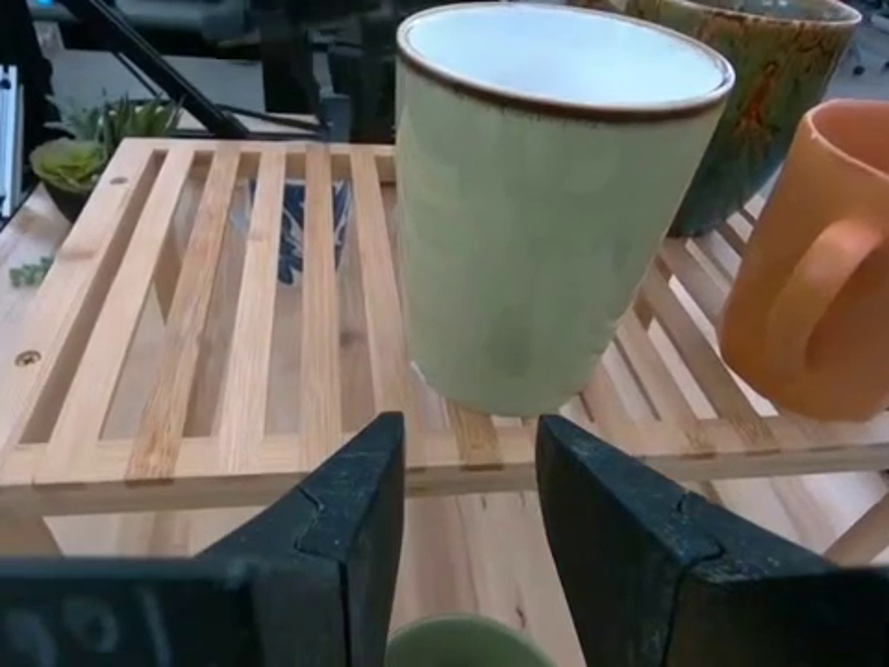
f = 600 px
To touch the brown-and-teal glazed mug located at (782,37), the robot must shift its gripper 15.1 centimeters right, 8.8 centimeters up and 19.7 centimeters forward.
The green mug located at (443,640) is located 18.4 centimeters from the end effector's fingertips.
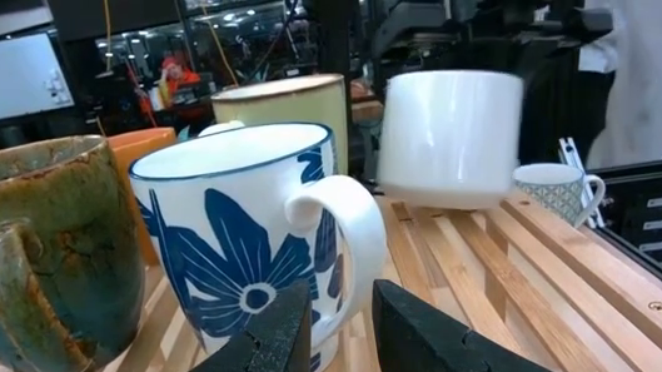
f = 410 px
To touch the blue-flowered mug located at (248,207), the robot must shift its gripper 2.9 centimeters left, 1.5 centimeters up and 3.6 centimeters forward.
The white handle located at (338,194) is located 3.7 centimeters from the end effector's fingertips.
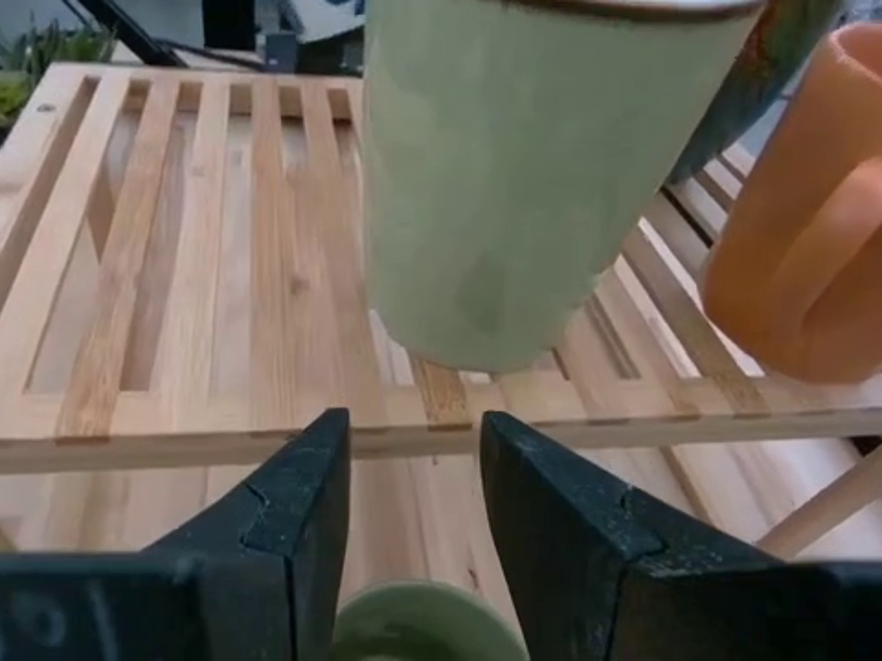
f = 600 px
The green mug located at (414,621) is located 17.3 centimeters from the end effector's fingertips.
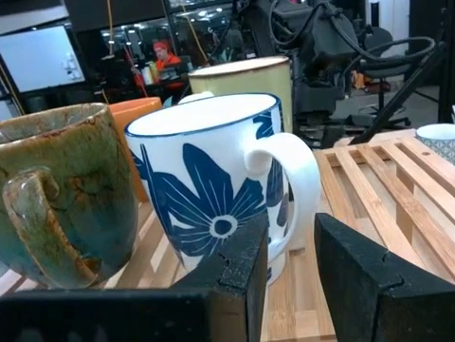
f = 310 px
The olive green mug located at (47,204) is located 11.1 centimeters from the end effector's fingertips.
